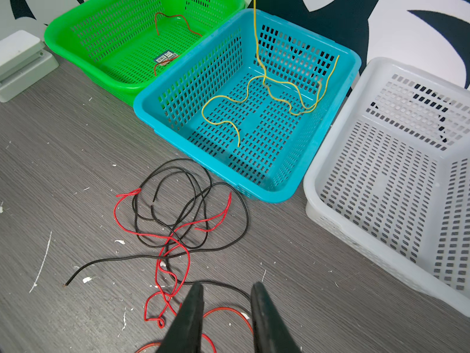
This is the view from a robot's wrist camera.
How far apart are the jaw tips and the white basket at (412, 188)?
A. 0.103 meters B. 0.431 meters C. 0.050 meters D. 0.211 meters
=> B. 0.431 meters
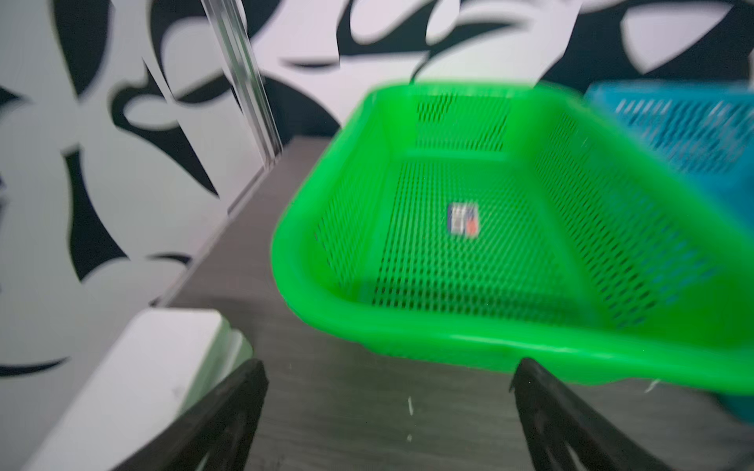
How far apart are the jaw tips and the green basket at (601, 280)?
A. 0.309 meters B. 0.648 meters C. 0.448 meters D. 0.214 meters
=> D. 0.214 meters
